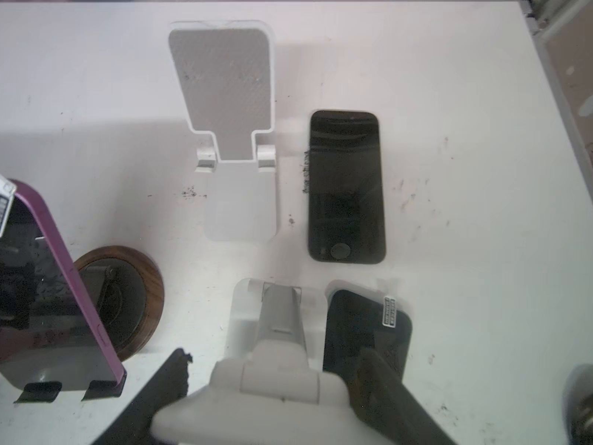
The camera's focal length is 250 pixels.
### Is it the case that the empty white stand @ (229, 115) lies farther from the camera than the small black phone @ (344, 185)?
Nope.

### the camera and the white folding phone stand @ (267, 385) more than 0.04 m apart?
Yep.

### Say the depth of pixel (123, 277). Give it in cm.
Approx. 20.0 cm.

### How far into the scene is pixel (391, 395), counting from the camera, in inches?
Approx. 2.8 in.

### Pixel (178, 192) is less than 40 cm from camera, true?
Yep.

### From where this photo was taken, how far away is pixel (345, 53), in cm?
Approx. 29.9 cm.

